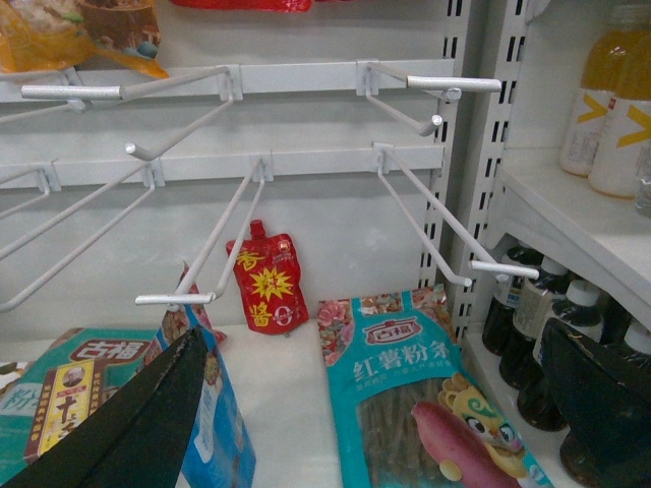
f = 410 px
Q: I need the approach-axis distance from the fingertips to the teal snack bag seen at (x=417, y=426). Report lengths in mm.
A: 198 mm
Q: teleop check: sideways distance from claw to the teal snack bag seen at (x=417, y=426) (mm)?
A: 80 mm to the right
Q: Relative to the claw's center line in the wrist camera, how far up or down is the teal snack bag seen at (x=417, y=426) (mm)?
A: 297 mm down
